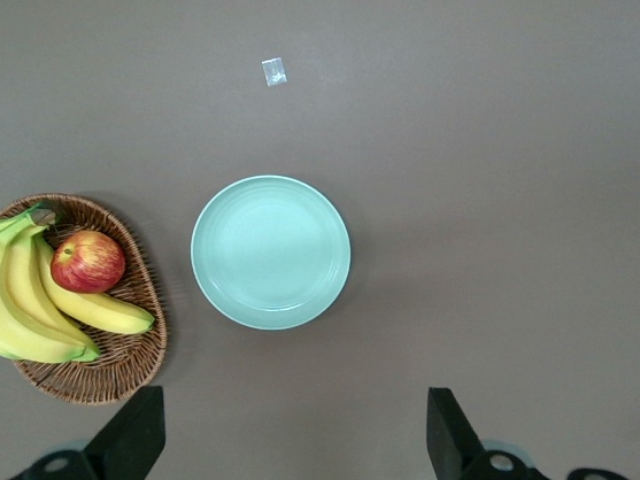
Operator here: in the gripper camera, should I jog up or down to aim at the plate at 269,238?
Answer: up
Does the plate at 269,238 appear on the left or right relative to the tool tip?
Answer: left
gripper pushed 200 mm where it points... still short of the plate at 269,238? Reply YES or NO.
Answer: YES
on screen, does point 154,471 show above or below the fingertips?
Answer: below
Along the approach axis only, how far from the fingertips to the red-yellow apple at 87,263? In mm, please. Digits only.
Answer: 338
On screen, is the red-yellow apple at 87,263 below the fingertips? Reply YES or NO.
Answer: NO
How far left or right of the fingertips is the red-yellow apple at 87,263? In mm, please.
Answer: left: 259
